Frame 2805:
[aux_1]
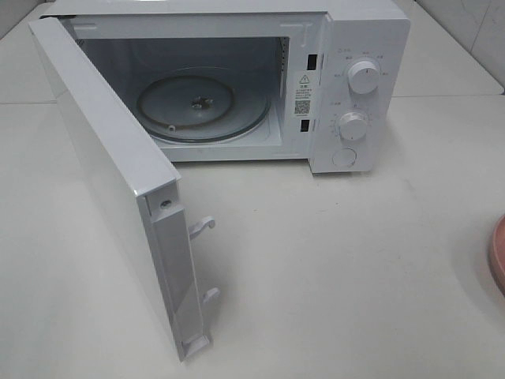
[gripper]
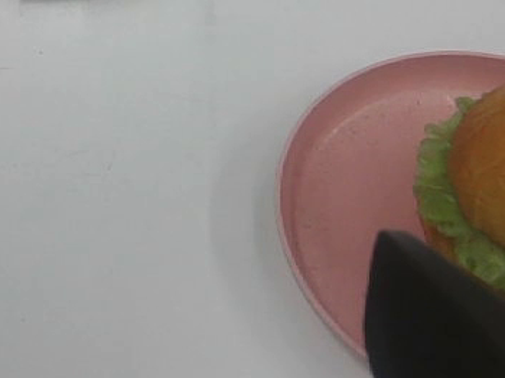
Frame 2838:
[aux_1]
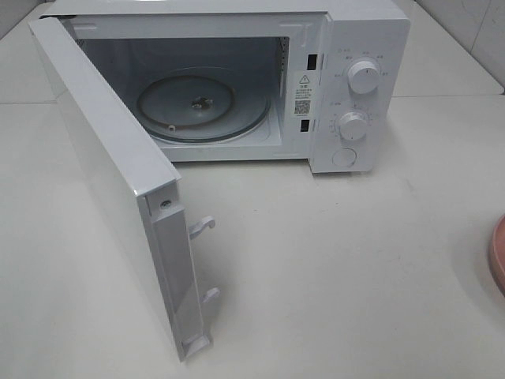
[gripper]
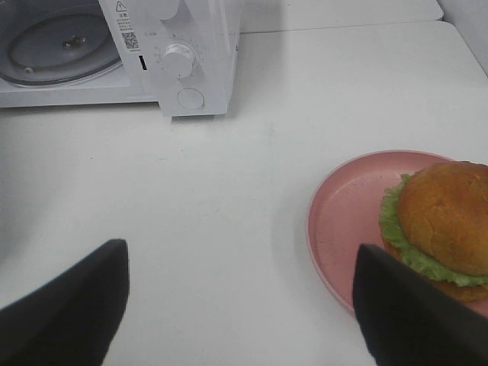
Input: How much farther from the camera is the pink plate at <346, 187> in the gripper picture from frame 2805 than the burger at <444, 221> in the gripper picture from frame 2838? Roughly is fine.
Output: 4 in
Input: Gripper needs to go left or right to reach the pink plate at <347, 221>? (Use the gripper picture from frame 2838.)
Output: Right
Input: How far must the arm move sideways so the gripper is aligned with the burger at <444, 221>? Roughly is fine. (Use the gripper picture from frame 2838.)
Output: Right 6 in
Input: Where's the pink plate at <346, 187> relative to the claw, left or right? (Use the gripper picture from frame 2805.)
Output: Right
